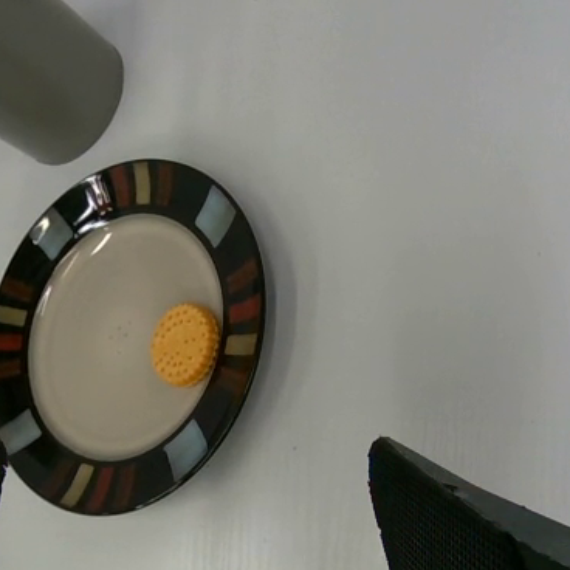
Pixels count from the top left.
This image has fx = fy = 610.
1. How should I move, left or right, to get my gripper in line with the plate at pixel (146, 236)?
Left
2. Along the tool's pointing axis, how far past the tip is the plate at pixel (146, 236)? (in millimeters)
Approx. 233 millimetres
